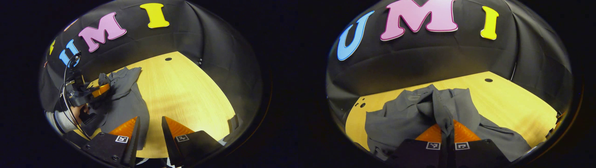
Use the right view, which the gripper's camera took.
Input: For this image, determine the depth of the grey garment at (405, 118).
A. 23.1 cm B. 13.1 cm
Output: A.
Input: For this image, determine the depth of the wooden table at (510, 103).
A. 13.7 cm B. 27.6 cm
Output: B.
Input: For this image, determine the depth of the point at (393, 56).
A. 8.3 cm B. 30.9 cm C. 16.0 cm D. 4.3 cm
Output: B.
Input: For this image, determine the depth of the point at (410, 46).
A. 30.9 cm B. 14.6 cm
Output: A.
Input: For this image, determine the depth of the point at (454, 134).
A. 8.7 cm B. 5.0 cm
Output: A.
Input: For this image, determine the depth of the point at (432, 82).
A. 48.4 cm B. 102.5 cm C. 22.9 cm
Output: A.
